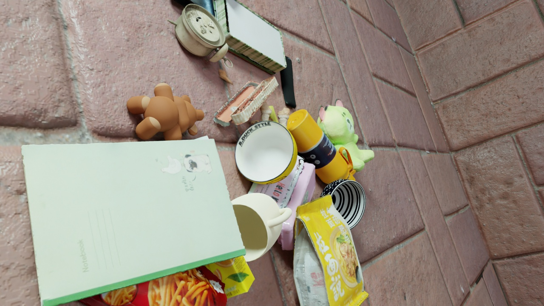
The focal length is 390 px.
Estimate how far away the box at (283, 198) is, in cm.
77.6
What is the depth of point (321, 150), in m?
0.89
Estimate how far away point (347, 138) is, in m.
0.98
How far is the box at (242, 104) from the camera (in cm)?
77.5
